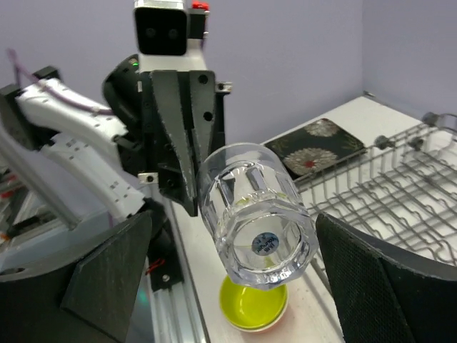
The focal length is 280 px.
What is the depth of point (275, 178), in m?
0.153
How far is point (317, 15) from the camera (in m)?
0.786
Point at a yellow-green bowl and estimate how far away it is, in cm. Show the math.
Position in the image: (253, 310)
Edges: (219, 301), (284, 311)
Size in pixels = √((284 - 219)² + (311 - 301)²) = 66 px
Actual size ≈ 10.8 cm
Depth = focal length × actual size / size in pixels = 280 × 10.8 / 66 = 45.8 cm
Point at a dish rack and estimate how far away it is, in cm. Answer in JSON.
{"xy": [393, 189], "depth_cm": 59.7}
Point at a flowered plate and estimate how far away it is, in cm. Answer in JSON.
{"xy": [315, 146], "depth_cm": 76.7}
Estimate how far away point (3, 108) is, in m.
0.417
